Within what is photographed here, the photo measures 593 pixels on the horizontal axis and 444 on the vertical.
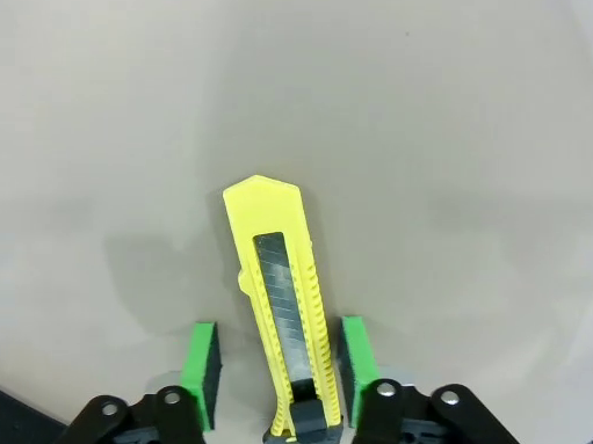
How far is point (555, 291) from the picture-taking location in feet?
0.540

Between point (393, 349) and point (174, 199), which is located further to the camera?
point (393, 349)

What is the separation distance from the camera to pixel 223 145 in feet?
0.404

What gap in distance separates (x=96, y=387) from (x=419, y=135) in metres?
0.172

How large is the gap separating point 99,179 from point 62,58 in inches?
1.59

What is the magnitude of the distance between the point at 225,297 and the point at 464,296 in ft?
0.308

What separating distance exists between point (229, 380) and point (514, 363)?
0.456 ft

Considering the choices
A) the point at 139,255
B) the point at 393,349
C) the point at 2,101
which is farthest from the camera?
the point at 393,349

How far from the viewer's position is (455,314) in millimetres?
164

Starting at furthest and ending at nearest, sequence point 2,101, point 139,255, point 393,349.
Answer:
point 393,349 → point 139,255 → point 2,101

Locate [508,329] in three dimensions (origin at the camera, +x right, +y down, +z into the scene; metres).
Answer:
(0.097, 0.049, 0.172)

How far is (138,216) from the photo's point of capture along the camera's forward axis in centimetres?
13.2

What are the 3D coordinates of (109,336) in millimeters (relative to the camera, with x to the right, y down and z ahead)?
(-75, 47, 155)

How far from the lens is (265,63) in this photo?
0.113 m

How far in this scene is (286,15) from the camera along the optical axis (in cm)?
10.7

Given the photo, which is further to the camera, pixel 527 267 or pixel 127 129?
pixel 527 267

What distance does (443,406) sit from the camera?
9.7cm

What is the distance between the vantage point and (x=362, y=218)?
139 mm

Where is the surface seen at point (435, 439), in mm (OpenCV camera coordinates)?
(37, 57, 96)

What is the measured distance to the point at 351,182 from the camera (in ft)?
0.434

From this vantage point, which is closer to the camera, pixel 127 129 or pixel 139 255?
pixel 127 129

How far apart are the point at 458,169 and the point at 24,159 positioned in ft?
0.473

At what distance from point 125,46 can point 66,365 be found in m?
0.139
